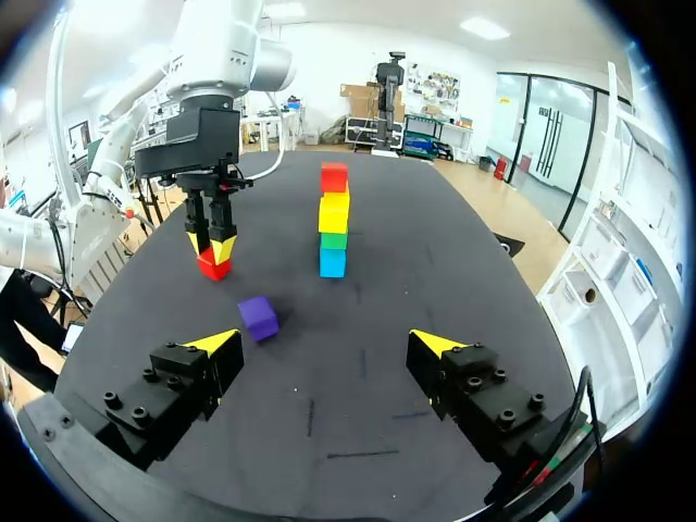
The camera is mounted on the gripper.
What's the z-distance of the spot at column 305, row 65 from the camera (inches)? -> 113.8 inches
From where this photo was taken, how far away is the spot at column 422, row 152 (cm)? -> 335.4 centimeters
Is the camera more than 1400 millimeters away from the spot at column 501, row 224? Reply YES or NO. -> YES
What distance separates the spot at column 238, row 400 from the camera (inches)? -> 6.1 inches
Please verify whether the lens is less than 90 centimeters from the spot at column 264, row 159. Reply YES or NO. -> YES
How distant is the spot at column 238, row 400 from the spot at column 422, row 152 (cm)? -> 398.3 centimeters
